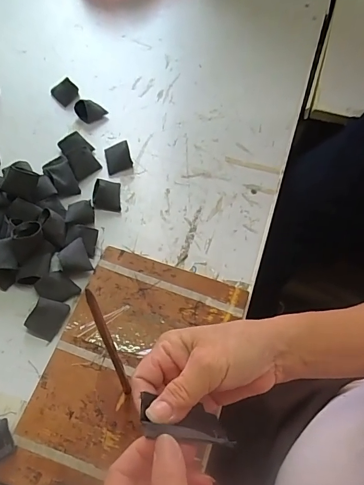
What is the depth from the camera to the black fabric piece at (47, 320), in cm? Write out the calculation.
Edge pixels: (57, 301), (35, 337)
Physical size across the view ≈ 4.7 cm
Size in pixels = √((57 - 35)² + (337 - 301)²) = 42 px
Focal length ≈ 380 px
Distance = focal length · physical size / size in pixels = 380 · 4.7 / 42 = 42.5 cm
